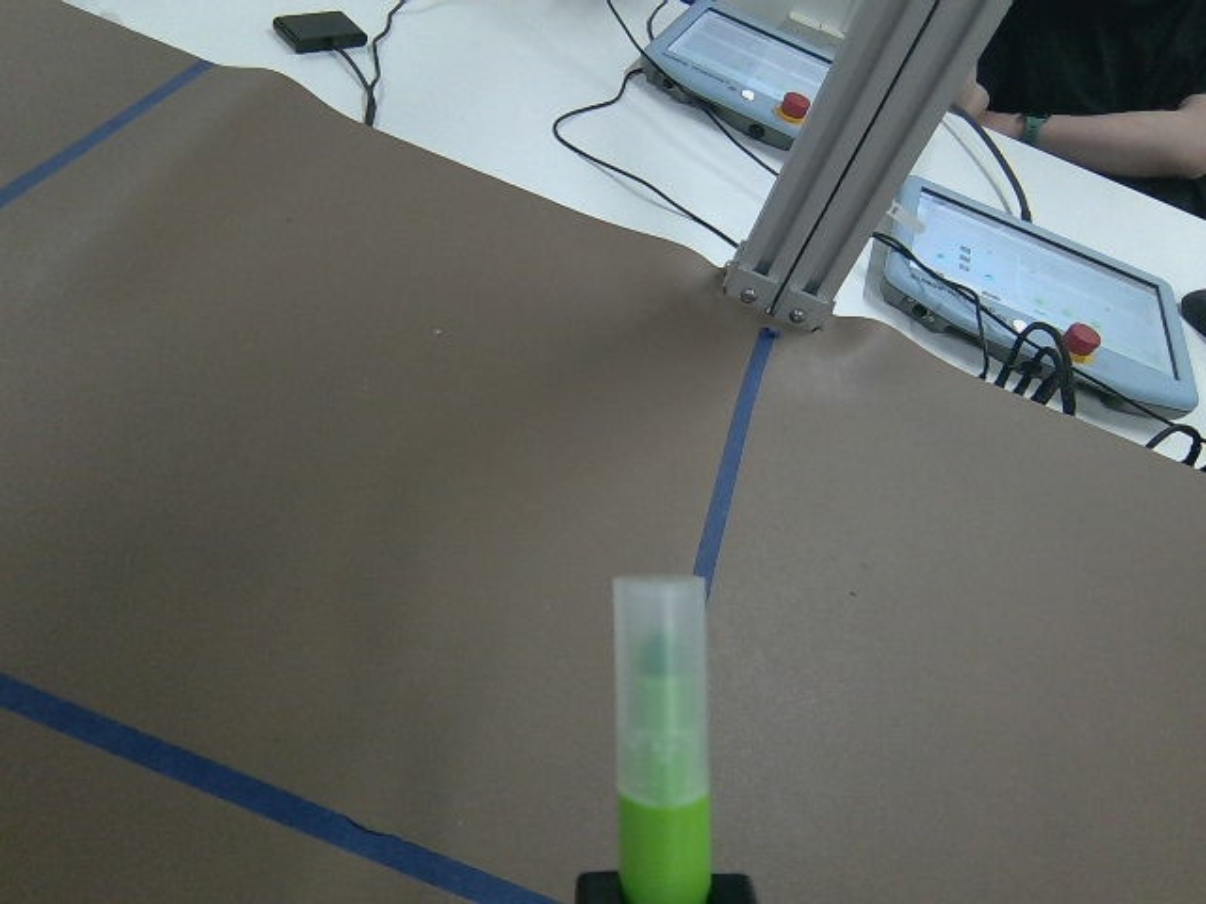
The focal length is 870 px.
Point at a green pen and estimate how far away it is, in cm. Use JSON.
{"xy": [660, 611], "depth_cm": 15.8}
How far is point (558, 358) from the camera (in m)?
0.48
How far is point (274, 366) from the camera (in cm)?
42.2
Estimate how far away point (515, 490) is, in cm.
41.3
